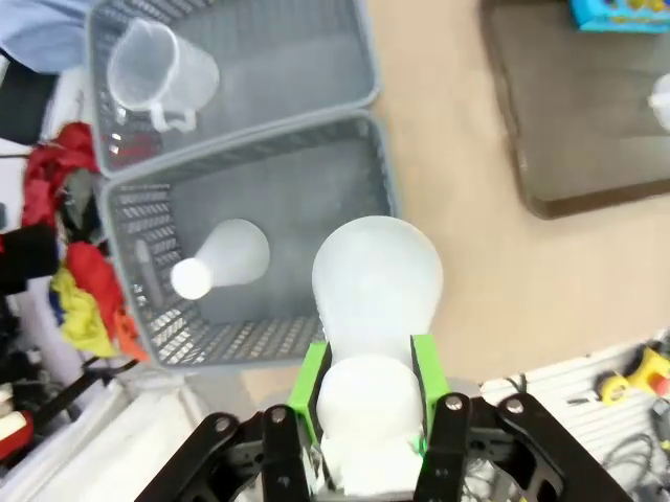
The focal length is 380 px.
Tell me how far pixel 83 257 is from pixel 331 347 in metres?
1.57

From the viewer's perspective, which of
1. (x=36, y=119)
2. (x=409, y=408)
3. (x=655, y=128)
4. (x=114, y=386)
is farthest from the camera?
(x=114, y=386)

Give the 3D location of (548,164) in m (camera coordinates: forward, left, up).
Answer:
(0.406, -0.256, 0.112)

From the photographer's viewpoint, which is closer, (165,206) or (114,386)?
(165,206)

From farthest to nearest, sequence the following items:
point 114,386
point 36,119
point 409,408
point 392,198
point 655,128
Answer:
point 114,386 → point 36,119 → point 655,128 → point 392,198 → point 409,408

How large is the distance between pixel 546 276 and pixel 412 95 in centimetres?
28.4

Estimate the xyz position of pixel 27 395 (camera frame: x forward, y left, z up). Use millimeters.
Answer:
(1623, 1867, -837)

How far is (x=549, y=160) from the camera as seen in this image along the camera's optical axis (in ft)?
1.33

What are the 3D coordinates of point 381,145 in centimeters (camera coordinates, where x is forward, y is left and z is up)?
(32.2, -3.8, 9.7)

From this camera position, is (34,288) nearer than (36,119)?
No

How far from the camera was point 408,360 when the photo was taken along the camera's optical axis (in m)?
0.14

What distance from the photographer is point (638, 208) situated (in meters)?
0.40

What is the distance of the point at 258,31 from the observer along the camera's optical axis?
410mm

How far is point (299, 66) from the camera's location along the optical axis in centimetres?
41.5

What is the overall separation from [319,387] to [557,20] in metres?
0.50

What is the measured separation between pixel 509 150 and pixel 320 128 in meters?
0.23

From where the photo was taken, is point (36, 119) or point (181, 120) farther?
point (36, 119)

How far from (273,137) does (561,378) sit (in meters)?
0.65

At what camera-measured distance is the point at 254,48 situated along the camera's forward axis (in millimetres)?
416

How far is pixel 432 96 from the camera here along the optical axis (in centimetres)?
41.2

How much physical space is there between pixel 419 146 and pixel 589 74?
9.97 inches

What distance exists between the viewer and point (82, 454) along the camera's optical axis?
45.43 inches

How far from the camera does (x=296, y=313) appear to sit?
0.49m
